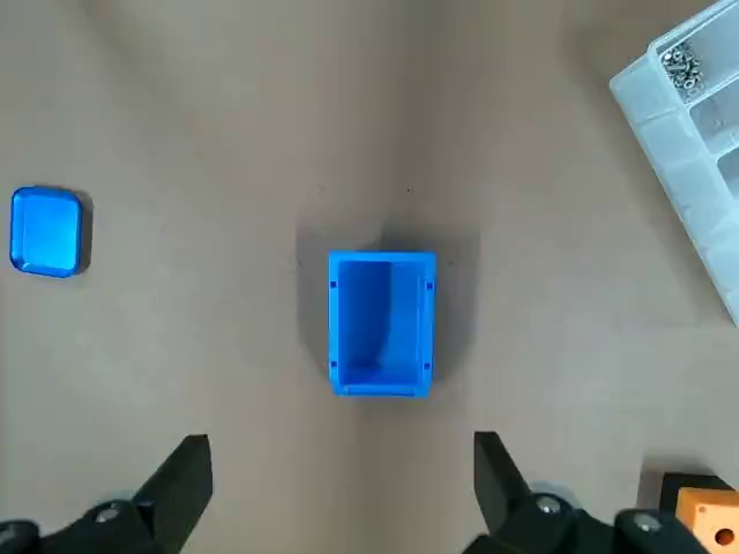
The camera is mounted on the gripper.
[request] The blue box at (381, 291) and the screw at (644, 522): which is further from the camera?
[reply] the blue box
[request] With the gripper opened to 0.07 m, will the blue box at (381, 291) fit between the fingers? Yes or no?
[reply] no
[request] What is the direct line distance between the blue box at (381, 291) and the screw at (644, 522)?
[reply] 18.4 in
